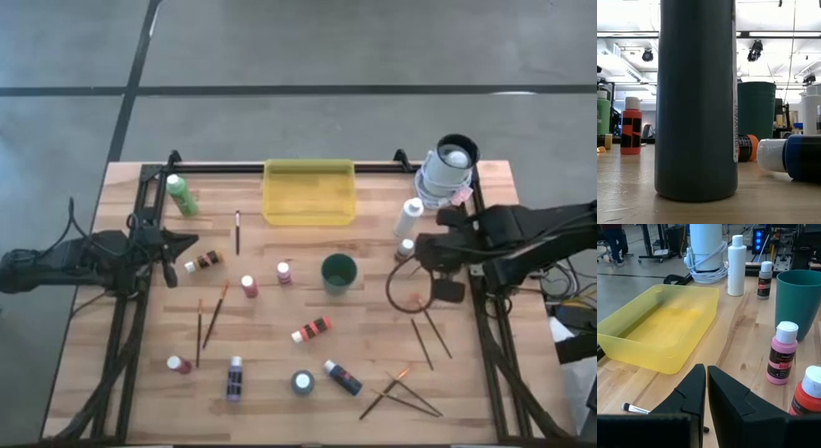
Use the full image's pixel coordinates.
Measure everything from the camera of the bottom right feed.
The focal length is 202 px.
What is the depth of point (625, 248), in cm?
369.9
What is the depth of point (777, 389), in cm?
31.4
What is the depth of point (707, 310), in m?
0.424
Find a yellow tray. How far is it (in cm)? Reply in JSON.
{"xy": [657, 327], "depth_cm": 49.7}
